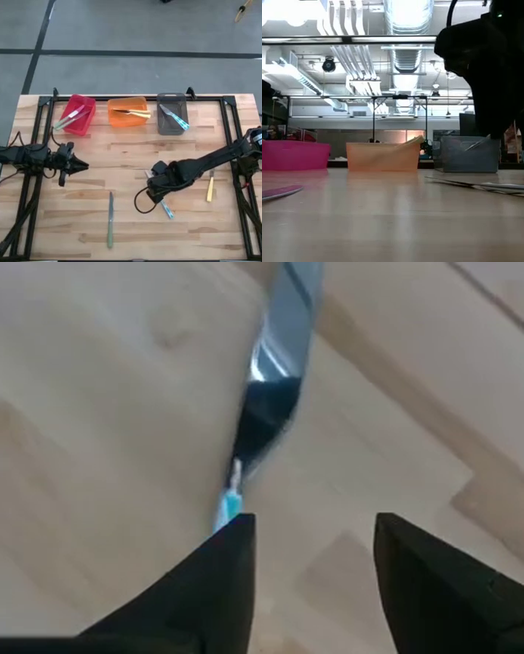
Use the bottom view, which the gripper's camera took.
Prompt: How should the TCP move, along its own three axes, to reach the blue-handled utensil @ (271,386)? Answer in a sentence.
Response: The TCP reaches the blue-handled utensil @ (271,386) after a tool-frame translation of 1.3 centimetres to the left, 2.1 centimetres up and 6.6 centimetres forward.

